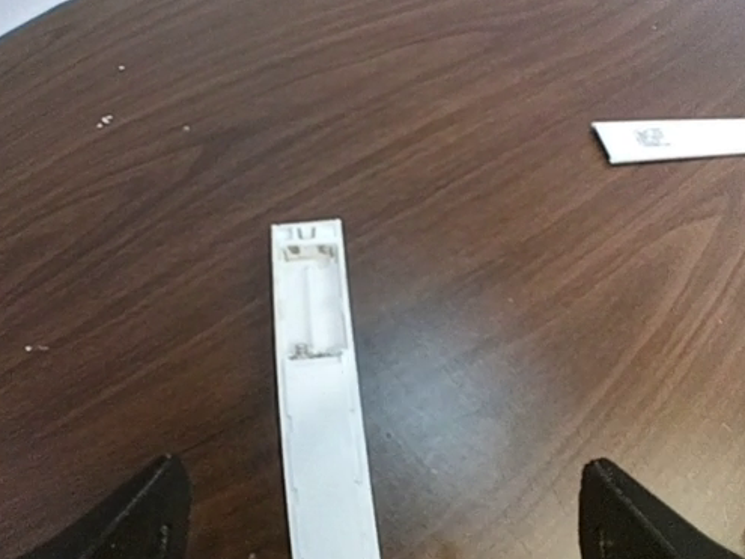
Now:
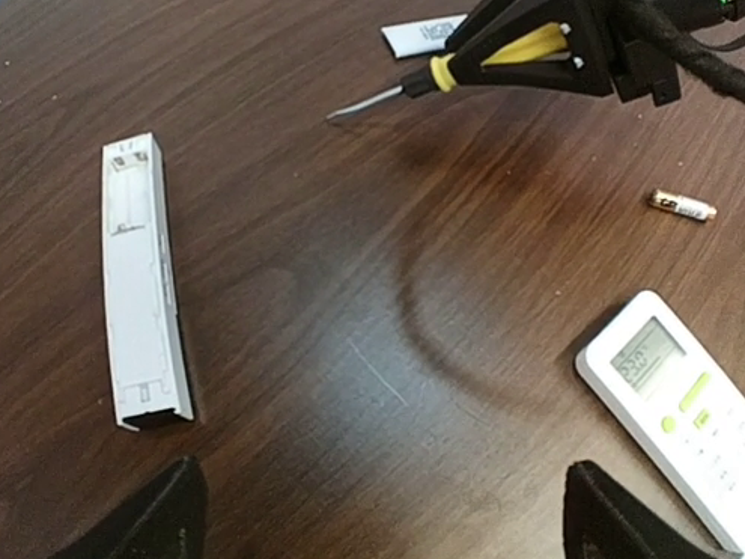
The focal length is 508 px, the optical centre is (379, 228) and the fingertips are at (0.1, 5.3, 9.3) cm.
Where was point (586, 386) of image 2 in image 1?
out of view
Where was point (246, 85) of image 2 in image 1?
[442, 166]
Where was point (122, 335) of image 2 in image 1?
[310, 501]
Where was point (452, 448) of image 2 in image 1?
out of view
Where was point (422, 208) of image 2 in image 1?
[643, 358]
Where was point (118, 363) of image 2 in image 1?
[302, 537]
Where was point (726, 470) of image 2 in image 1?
out of view
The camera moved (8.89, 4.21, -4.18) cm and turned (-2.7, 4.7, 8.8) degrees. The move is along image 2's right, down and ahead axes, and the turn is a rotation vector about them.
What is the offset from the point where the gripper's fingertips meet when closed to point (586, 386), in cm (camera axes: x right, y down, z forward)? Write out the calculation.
In image 1: out of view, so can't triangulate
Depth by eye ~ 21.6 cm
Right of the camera ~ 9.7 cm
Down from the camera ~ 7.4 cm
Offset = (right, down, depth) - fingertips = (9.7, 7.4, 21.6) - (0.1, 5.3, 9.3) = (9.6, 2.1, 12.3) cm
Between the fingers? no
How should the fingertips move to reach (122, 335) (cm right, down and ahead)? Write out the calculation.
In image 1: (310, 501)
Lens distortion: too large to triangulate
Depth by eye ~ 19.7 cm
Right of the camera ~ -11.1 cm
Down from the camera ~ 4.6 cm
Offset = (right, down, depth) - fingertips = (-11.1, 4.6, 19.7) - (0.1, 5.3, 9.3) = (-11.2, -0.7, 10.4) cm
Between the fingers? no
